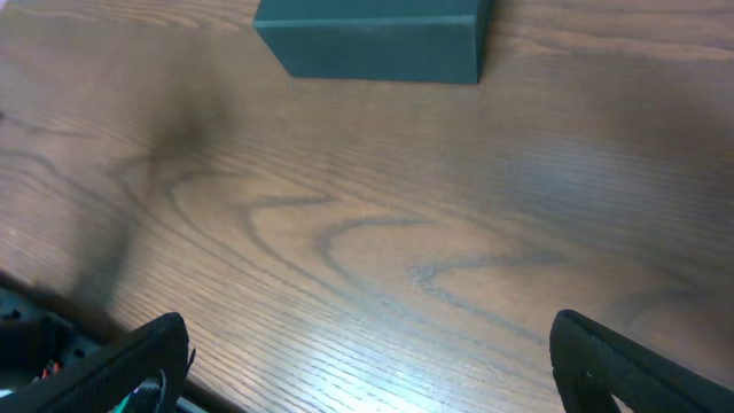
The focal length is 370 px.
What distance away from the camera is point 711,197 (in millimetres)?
260

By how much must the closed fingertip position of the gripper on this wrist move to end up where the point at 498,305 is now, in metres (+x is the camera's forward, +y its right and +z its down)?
(0.186, 0.102, 0.042)

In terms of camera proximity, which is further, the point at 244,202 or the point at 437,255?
the point at 244,202

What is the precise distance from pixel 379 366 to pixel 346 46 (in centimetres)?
27.5

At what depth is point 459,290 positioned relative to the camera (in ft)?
0.961

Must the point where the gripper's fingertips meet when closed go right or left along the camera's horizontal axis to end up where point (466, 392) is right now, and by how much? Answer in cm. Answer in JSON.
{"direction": "right", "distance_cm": 7.5}

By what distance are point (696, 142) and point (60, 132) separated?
0.718m

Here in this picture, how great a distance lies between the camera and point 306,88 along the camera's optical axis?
40.4 cm

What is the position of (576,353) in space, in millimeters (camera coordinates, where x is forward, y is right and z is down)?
(81, 47, 33)

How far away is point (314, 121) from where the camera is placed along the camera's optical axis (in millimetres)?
387

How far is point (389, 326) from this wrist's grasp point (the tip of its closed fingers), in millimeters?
217

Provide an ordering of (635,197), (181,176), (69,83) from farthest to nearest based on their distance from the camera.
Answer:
(69,83) > (181,176) > (635,197)

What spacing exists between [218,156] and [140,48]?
0.250m

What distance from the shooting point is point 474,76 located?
0.331m

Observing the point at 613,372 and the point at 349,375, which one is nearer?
the point at 613,372

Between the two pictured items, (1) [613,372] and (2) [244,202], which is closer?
(1) [613,372]

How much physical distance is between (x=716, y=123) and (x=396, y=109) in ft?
0.815

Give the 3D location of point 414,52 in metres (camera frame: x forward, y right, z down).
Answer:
(0.319, 0.044, -0.131)

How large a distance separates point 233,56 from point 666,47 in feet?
1.443

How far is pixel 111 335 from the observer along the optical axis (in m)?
0.382

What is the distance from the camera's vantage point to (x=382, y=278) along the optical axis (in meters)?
0.315

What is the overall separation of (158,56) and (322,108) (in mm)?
280

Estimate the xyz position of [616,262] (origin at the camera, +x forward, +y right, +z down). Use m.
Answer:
(0.266, 0.183, 0.041)

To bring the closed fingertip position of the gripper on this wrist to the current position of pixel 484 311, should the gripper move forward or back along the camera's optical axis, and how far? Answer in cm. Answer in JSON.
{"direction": "forward", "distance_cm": 18.8}

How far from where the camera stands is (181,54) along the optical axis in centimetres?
48.7

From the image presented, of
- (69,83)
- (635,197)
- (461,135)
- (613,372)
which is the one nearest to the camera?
(613,372)

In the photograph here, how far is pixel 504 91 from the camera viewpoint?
13.11 inches
